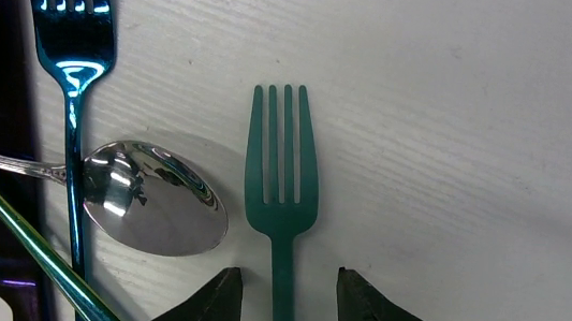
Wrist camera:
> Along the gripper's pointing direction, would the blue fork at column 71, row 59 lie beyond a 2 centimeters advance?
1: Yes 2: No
1
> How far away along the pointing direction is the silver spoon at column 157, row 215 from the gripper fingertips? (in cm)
0.5 centimeters.
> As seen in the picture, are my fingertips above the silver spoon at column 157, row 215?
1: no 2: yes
1
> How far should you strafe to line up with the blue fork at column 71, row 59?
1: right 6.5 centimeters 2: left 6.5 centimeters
2
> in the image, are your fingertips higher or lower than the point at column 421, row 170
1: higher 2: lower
2
